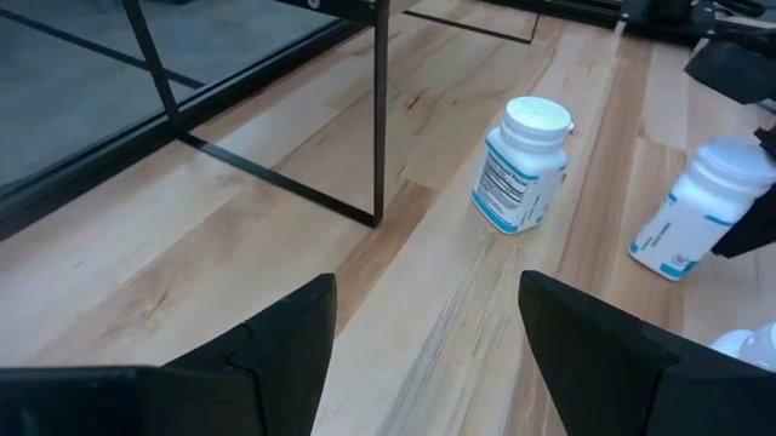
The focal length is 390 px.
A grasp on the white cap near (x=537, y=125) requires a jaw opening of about 0.039 metres.
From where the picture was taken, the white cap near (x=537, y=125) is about 0.230 metres away.
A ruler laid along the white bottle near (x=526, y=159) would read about 0.092 metres.
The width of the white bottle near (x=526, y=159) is 0.052 metres.
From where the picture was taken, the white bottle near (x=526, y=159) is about 0.241 metres away.
